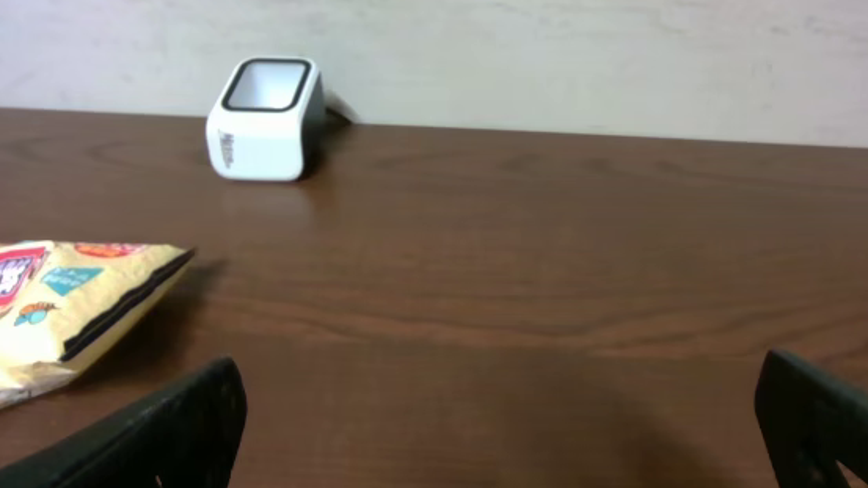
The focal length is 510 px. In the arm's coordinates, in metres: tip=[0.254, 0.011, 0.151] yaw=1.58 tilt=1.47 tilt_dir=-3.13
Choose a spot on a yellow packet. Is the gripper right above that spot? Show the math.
Yellow packet: at (76, 289)
Going straight down, the gripper lands: below the picture
Offset right in the picture ≈ -0.215 m
Offset up in the picture ≈ 0.142 m
Picture right, in the arm's axes = (cos(yaw), sin(yaw)) = (cos(1.58), sin(1.58)) = (-0.009, 1.000)
Picture up, in the arm's axes = (-sin(yaw), cos(yaw)) = (-1.000, -0.009)
Move = offset right × picture right + offset up × picture up = -0.215 × (-0.009, 1.000) + 0.142 × (-1.000, -0.009) = (-0.140, -0.216) m
New position = tip + move = (0.254, 0.011) + (-0.140, -0.216) = (0.114, -0.205) m
Distance to move = √((-0.140)² + (-0.216)²) = 0.257 m
Lined up (within 0.02 m)? 0.257 ≥ 0.02, so no
